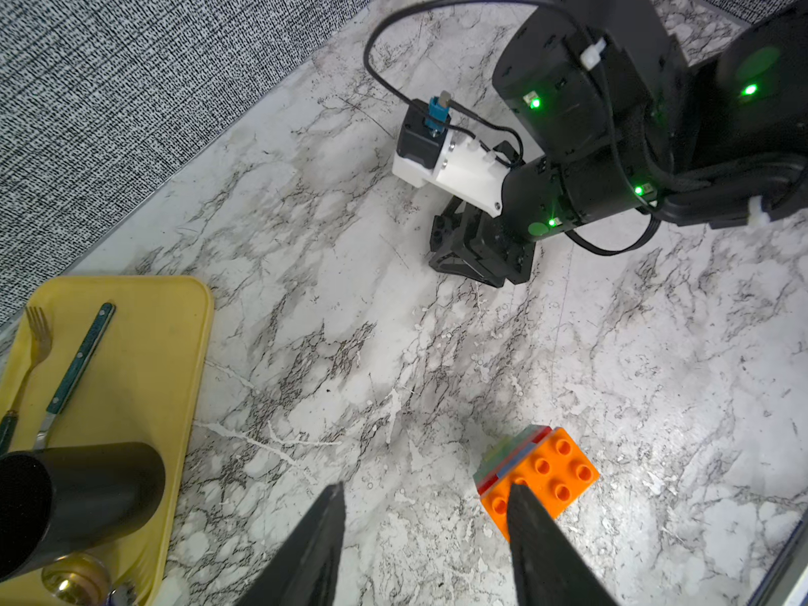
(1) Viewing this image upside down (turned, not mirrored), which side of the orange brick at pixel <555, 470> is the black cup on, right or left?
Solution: Right.
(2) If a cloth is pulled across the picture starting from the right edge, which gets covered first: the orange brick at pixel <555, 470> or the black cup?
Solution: The orange brick.
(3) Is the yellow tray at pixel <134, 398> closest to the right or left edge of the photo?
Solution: Left.
